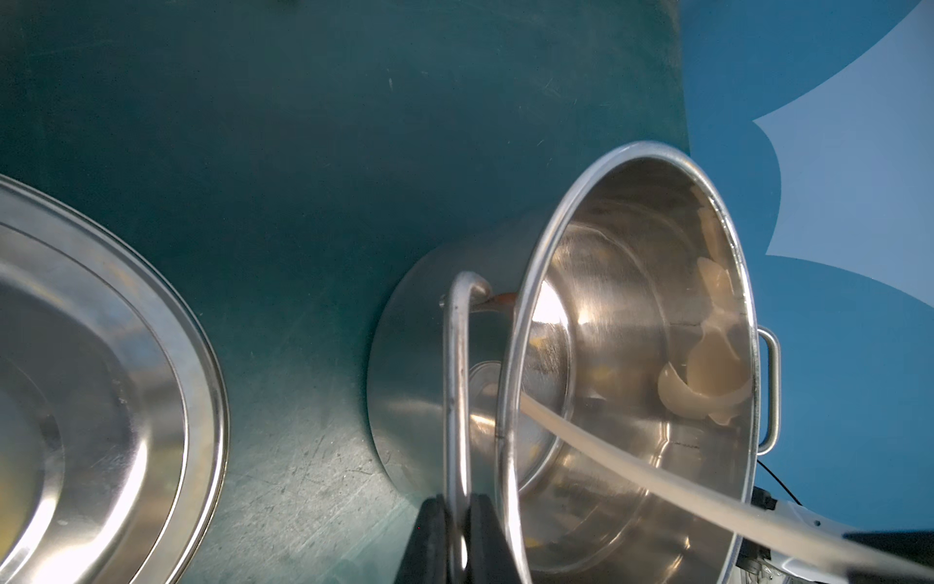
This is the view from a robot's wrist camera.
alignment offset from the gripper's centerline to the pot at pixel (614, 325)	right by 0.149 meters, down by 0.074 meters
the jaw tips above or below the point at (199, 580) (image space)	above
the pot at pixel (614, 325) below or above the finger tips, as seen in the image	above
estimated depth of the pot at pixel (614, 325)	0.319 meters
